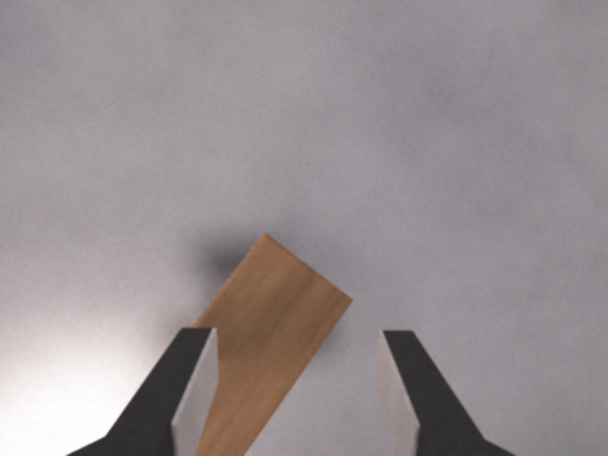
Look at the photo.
What lateral offset separates the block seen at (263, 341) from the gripper's fingertips (mm)? No need to be exact.
9 mm to the left
Does the ray from the fingers go within 31 mm of the spot at (168, 173)?
no
For the spot at (267, 46), give the up-or-down offset from the gripper's boresight in the wrist image. Measure in mm. No need to be exact.
77 mm up
Is the gripper more to the left than the spot at (267, 46) is?
no
